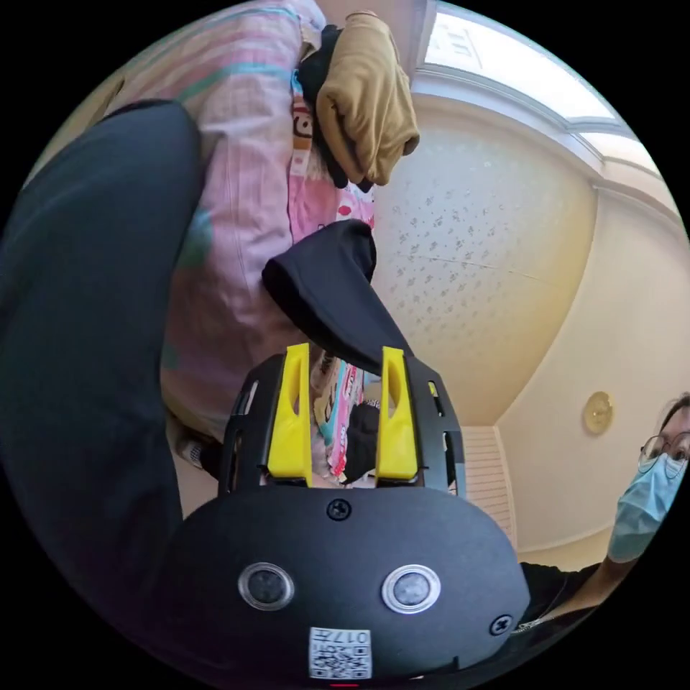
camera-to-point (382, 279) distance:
2.01 m
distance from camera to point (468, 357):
2.35 m
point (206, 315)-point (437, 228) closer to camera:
Point (206, 315)
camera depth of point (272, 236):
0.27 m
